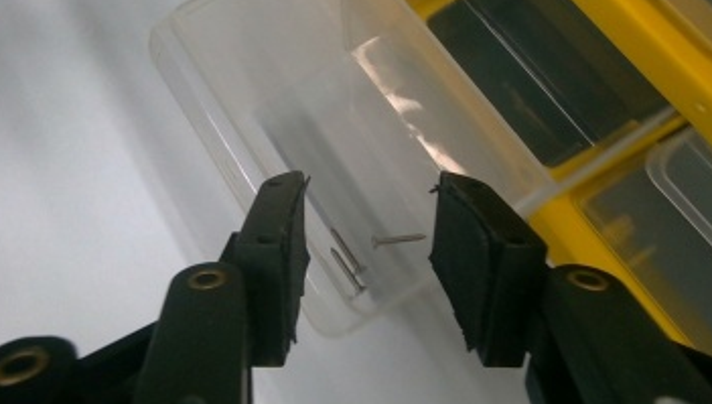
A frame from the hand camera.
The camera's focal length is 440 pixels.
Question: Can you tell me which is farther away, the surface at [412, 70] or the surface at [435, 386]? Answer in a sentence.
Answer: The surface at [412, 70] is further away.

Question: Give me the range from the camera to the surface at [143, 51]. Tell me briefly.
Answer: Roughly 24.8 cm.

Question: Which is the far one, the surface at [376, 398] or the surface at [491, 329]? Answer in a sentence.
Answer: The more distant is the surface at [376, 398].

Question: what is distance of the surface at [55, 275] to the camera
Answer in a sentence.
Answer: It's about 21.6 cm away.

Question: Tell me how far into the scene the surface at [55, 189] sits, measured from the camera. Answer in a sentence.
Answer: It's roughly 22.7 cm from the lens.

